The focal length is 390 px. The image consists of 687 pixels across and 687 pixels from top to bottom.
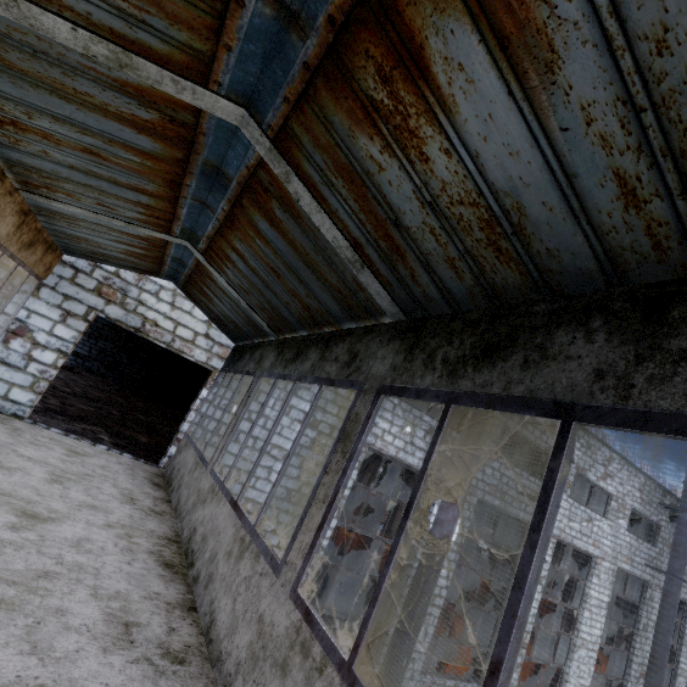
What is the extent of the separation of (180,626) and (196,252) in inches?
168

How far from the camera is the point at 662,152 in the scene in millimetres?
1257

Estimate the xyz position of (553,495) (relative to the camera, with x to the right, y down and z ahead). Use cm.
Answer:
(82, 59, 147)

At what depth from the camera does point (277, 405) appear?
9145 mm

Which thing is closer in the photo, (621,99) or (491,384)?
(621,99)

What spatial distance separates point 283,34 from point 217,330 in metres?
7.19

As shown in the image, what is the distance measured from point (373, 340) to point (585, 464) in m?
15.2

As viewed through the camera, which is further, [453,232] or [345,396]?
[345,396]

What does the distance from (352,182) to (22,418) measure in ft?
25.3

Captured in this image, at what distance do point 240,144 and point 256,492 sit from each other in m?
7.75

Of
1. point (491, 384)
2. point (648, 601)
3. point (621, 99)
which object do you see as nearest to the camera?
point (621, 99)

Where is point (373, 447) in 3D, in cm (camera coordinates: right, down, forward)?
(81, 277, 1028)

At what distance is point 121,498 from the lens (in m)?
5.44

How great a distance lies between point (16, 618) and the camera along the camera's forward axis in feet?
8.38

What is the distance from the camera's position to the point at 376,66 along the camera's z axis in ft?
5.70

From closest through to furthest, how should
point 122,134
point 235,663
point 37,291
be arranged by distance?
point 235,663 < point 122,134 < point 37,291

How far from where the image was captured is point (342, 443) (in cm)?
291

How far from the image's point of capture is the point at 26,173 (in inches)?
164

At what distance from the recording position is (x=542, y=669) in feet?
55.2

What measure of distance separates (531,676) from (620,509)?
8.65 m

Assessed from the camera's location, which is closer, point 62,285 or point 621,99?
point 621,99

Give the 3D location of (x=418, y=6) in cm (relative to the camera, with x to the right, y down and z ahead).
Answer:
(28, -125, 145)

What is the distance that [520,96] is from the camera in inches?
56.3
